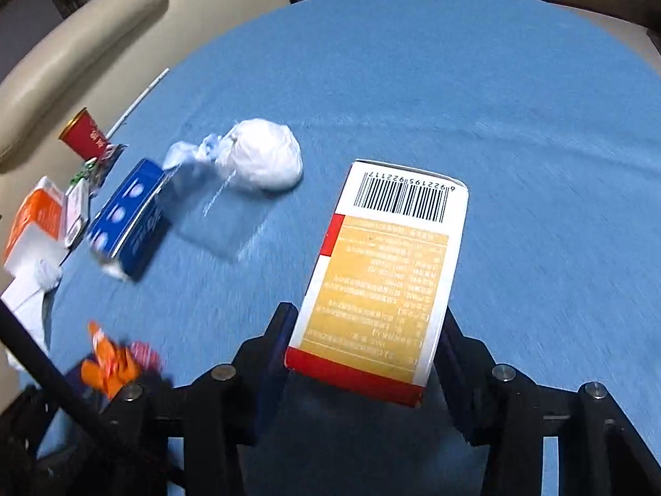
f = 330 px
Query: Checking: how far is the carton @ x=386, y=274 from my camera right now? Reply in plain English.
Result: Relative to the camera, the carton @ x=386, y=274 sits at a depth of 3.7 in.
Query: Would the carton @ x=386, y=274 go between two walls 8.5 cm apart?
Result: yes
